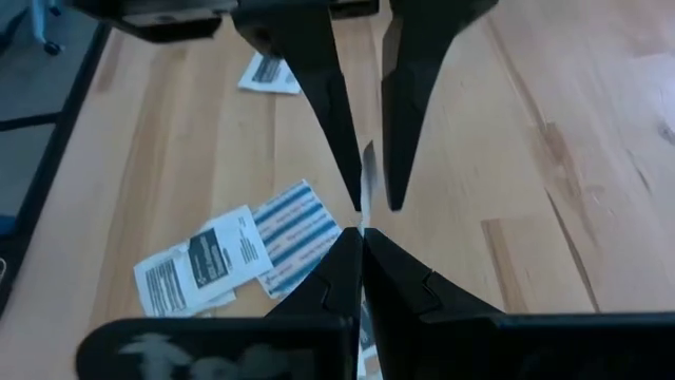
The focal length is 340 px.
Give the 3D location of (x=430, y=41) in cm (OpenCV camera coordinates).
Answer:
(3.0, -4.6, 10.8)

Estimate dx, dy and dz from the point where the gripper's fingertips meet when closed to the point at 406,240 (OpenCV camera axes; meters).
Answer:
(0.032, 0.013, 0.099)

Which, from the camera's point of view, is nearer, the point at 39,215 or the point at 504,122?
the point at 504,122

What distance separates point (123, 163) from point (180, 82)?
0.290ft

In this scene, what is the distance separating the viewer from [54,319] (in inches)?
8.57

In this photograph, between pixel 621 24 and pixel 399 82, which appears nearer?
pixel 399 82

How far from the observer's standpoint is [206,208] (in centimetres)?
24.1

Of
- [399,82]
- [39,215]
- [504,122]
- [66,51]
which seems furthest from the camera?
[66,51]

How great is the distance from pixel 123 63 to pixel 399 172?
0.335 metres

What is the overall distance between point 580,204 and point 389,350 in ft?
0.608

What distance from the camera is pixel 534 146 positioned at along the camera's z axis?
0.225 m

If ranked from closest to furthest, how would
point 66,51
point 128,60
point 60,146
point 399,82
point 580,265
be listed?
point 399,82, point 580,265, point 60,146, point 128,60, point 66,51

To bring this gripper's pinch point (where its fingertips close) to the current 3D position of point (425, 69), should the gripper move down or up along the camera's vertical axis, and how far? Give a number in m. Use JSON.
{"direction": "up", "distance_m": 0.058}

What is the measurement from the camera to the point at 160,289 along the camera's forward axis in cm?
21.5

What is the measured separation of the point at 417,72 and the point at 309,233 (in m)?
0.133

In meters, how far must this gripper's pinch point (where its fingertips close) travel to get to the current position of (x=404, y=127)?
0.043

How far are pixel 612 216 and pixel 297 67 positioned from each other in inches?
7.85

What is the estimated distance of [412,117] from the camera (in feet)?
0.387

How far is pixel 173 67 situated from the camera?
0.322 m

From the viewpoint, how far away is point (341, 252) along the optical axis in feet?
0.281

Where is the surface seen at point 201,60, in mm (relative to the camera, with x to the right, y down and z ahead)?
(-126, -119, 320)

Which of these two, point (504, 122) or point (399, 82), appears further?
point (504, 122)

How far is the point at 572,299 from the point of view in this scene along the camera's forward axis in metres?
0.180

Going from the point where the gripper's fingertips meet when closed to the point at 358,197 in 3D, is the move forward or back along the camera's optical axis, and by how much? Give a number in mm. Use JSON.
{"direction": "forward", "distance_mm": 20}

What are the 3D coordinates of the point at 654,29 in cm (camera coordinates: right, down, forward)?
(23.8, -11.9, 25.6)

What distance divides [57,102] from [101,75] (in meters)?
1.666

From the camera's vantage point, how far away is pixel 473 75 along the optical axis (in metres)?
0.262
